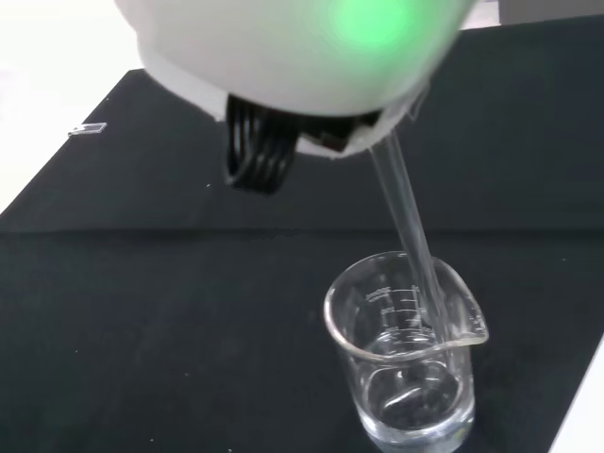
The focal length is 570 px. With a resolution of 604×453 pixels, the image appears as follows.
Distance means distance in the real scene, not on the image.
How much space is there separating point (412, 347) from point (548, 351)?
8.6 centimetres

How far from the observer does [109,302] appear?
0.461 meters

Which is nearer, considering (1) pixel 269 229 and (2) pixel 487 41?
(1) pixel 269 229

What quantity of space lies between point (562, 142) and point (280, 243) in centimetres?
24.9

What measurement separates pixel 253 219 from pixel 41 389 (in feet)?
0.675

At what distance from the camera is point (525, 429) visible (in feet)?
1.030

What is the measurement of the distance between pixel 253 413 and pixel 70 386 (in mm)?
140

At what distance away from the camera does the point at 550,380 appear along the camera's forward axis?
0.331m

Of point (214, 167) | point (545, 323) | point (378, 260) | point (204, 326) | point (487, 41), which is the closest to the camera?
point (378, 260)

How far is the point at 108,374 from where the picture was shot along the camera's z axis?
1.334 ft

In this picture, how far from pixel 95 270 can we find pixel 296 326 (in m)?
0.199

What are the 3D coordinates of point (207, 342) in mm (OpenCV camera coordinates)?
(-69, 81, 408)

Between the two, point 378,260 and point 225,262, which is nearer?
point 378,260

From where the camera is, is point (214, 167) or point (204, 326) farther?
point (214, 167)

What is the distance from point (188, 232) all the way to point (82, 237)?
10.6cm

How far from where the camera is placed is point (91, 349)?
427 millimetres

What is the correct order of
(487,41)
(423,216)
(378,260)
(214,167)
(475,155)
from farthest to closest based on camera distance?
(487,41) → (214,167) → (475,155) → (423,216) → (378,260)

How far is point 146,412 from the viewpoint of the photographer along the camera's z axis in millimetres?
375

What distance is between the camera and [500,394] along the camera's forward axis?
1.088 ft

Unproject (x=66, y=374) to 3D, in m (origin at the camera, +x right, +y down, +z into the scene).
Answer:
(-0.170, 0.105, 0.415)

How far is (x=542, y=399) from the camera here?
0.324m

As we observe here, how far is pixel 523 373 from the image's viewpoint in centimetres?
33.8

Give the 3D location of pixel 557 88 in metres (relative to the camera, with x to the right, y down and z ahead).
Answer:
(0.236, -0.130, 0.544)
